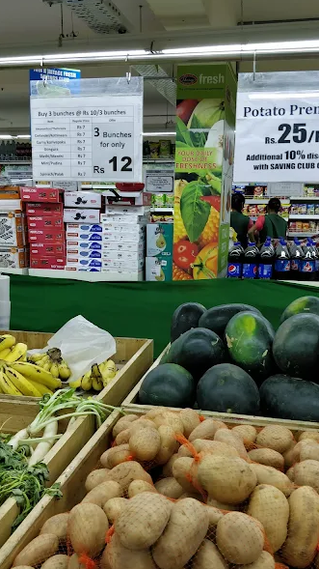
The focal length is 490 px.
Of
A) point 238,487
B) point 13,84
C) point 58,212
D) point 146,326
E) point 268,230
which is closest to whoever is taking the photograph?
point 238,487

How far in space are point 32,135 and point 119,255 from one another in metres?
1.92

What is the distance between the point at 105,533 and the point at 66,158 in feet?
10.4

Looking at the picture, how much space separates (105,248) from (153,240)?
0.54 metres

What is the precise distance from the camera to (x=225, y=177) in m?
4.35

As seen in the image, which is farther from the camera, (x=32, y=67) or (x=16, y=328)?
(x=32, y=67)

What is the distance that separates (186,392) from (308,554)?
29.4 inches

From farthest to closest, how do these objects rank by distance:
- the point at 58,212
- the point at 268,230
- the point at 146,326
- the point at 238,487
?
the point at 268,230 > the point at 58,212 > the point at 146,326 > the point at 238,487

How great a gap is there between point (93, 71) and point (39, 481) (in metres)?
8.48

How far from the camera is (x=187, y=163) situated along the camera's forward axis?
14.0ft

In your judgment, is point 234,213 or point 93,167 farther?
point 234,213

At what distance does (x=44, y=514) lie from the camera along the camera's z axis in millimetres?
1079

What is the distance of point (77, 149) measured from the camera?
12.0 ft

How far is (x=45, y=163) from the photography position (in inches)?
148

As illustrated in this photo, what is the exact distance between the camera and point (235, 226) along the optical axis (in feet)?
19.9

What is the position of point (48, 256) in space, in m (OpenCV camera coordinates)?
(-1.23, -0.31, 5.47)

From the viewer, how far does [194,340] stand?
1723 mm

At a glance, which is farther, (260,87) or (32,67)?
(32,67)

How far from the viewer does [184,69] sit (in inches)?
167

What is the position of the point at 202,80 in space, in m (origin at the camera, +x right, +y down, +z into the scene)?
(0.37, -1.71, 4.17)

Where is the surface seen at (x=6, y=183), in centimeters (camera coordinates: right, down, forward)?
(-211, -139, 680)

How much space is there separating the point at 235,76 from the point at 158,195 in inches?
207

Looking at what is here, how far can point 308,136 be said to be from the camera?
11.0 ft
